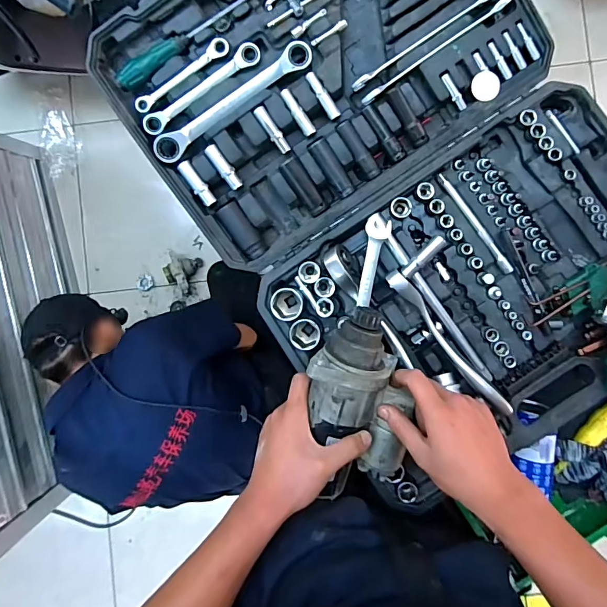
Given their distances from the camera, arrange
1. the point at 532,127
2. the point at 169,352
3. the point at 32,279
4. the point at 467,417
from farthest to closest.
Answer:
1. the point at 32,279
2. the point at 169,352
3. the point at 532,127
4. the point at 467,417

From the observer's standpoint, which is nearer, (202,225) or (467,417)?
(467,417)

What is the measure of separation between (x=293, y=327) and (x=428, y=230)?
0.22 metres

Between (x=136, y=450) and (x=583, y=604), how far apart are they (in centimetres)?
81.4

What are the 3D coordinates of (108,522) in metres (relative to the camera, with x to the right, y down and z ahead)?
(-0.641, 0.703, 1.547)

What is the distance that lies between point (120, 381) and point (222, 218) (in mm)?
510

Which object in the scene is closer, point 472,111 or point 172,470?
point 472,111

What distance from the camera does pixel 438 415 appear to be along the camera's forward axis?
42.3 centimetres

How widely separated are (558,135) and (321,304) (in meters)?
0.36

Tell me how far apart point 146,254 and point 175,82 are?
1087mm

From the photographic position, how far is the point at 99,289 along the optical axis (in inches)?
58.65

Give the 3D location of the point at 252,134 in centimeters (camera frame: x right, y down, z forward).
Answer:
(-6.4, -21.6, 49.5)

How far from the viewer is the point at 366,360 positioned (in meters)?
0.44

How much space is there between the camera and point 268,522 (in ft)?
1.46

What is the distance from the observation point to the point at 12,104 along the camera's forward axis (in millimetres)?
1457

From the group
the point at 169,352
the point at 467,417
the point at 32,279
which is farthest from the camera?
the point at 32,279

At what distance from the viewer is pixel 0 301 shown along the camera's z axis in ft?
3.87

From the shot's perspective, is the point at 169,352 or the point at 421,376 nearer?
the point at 421,376

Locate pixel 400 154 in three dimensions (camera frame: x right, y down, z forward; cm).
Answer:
(12.4, -19.2, 49.3)

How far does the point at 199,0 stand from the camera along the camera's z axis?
46.5 centimetres

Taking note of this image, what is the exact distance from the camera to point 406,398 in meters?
0.47

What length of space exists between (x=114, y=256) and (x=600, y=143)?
1464mm

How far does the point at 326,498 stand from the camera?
0.49 meters
